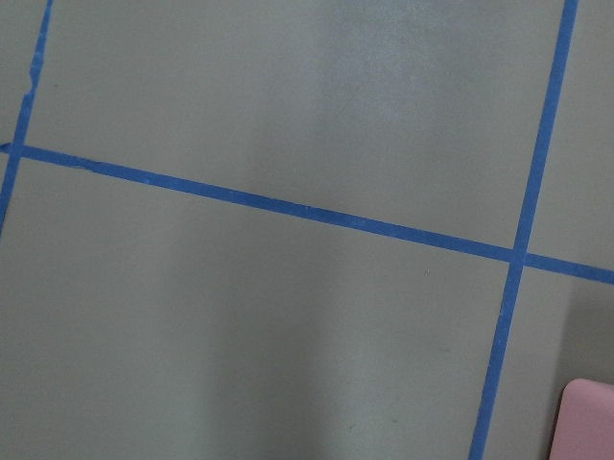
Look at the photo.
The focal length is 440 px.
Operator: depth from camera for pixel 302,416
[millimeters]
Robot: Somewhere near 332 mm.
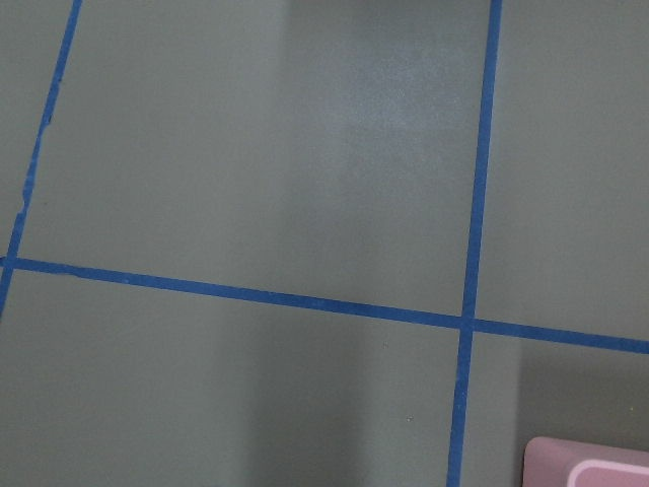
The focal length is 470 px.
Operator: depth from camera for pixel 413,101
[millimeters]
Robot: Somewhere near 409 mm.
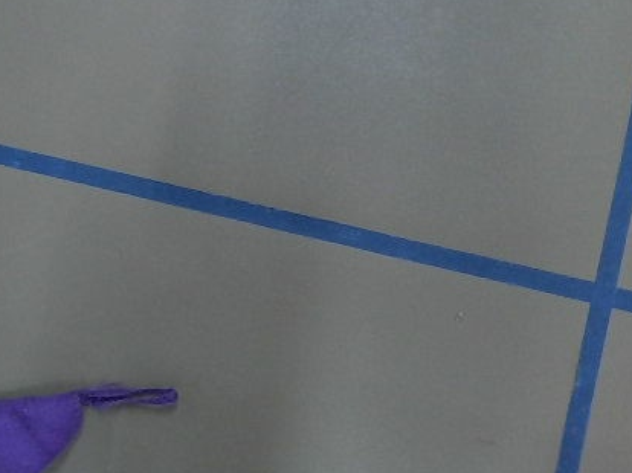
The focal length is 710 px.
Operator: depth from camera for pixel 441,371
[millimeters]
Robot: Somewhere near 337 mm.
